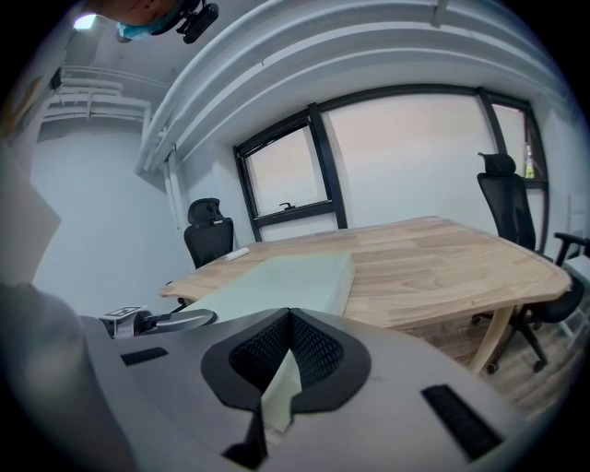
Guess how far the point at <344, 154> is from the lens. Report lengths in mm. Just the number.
949
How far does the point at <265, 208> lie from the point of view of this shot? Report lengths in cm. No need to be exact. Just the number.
137
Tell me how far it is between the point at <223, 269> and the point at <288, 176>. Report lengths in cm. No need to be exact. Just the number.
95
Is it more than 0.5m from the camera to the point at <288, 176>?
Yes.
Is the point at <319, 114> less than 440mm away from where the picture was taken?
No.
